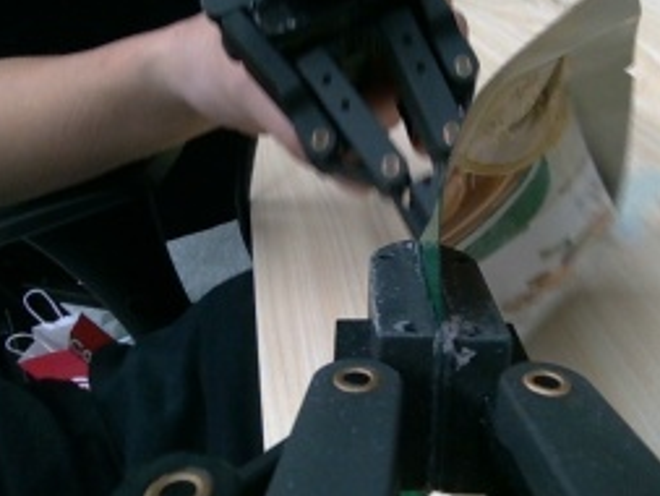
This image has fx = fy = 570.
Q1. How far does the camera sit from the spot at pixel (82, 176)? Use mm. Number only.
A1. 391

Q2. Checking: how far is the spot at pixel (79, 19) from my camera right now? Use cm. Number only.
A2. 106.5

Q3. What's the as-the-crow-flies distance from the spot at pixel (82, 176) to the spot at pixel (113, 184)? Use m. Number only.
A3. 0.020

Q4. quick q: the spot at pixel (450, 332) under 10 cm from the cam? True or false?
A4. True

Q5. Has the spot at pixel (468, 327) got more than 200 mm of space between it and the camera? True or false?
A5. False

